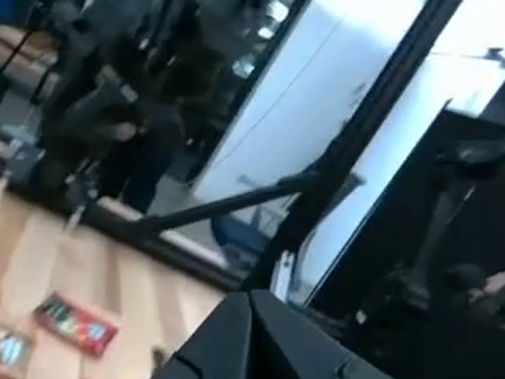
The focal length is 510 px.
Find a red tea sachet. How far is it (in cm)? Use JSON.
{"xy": [77, 324], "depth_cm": 49.7}
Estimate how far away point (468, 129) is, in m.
2.01
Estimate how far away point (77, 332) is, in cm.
48.4
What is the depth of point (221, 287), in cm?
85.3
